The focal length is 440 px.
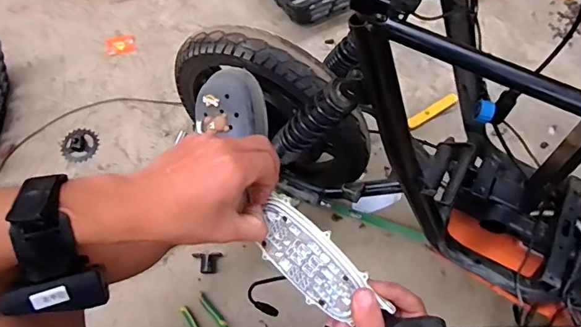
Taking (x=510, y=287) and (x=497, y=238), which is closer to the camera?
(x=510, y=287)

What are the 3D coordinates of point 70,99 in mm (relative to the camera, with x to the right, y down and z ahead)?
(-556, -161, 1087)

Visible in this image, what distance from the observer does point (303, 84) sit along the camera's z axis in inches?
25.52

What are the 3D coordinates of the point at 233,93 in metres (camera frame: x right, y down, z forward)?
(-0.086, -0.104, 0.653)

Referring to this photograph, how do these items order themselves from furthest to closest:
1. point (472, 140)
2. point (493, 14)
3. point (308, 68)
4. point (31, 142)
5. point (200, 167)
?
point (493, 14), point (31, 142), point (472, 140), point (308, 68), point (200, 167)

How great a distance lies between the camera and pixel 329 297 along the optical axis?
0.360 m

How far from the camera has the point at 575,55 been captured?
119.8 centimetres

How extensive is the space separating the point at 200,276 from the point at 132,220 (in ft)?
2.031

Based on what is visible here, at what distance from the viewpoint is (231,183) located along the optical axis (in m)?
0.311

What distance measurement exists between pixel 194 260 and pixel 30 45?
723 millimetres

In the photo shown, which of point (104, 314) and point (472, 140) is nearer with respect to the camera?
point (472, 140)

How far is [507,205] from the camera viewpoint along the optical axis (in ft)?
2.132

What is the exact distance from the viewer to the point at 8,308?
0.963 ft

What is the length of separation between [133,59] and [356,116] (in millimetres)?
695

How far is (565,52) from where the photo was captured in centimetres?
121.7

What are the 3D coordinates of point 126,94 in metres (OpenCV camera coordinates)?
(-0.404, -0.169, 1.067)

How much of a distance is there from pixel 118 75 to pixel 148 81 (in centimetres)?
11.5

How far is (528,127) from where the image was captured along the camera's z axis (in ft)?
3.672

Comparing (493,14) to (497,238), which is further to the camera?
(493,14)

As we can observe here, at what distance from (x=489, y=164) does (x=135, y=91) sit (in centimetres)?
80.1

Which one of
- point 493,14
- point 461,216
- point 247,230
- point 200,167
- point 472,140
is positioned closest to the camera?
point 200,167

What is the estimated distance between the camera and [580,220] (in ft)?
2.266

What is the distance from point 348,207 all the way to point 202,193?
2.266 feet
